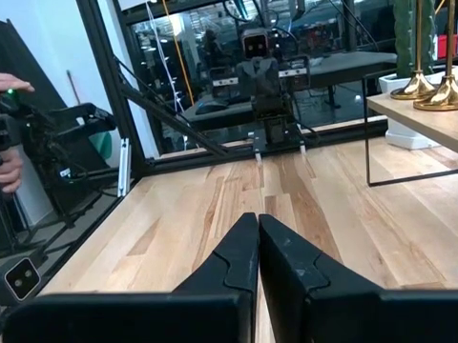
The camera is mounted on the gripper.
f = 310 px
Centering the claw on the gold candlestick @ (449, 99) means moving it 22.8 centimetres to the right and 1.3 centimetres up.
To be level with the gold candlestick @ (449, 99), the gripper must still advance 25.1 centimetres.
